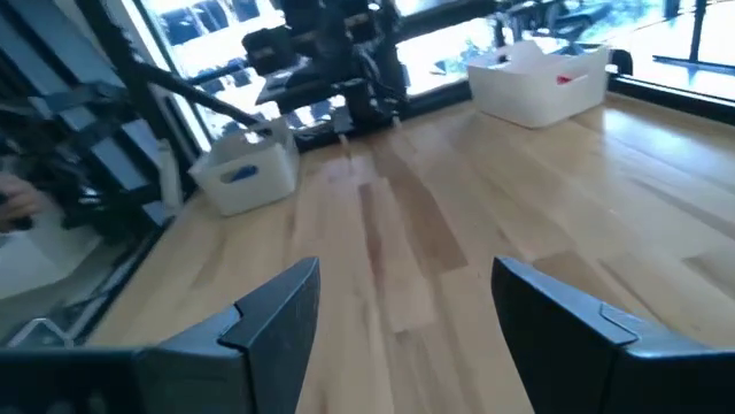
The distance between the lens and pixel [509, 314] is 9 cm.
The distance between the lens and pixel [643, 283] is 26 cm.
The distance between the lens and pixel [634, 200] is 33 cm.
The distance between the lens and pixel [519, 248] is 32 cm.
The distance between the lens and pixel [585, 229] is 32 cm.
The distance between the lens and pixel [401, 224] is 41 cm.
